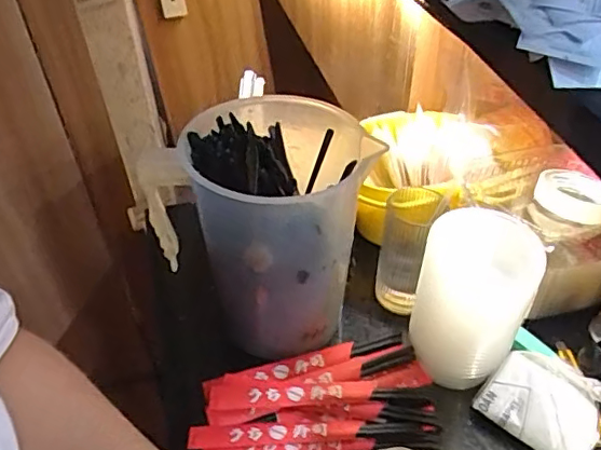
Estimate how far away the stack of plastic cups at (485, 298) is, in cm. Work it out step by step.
Endpoints: (500, 211), (443, 386)
Actual size ≈ 18.5 cm
Apparent size = √((500 − 443)² + (386 − 211)²) = 184 px
Focal length ≈ 600 px
Distance from the camera = focal length × actual size ÷ apparent size = 600 × 18.5 ÷ 184 = 60.3 cm
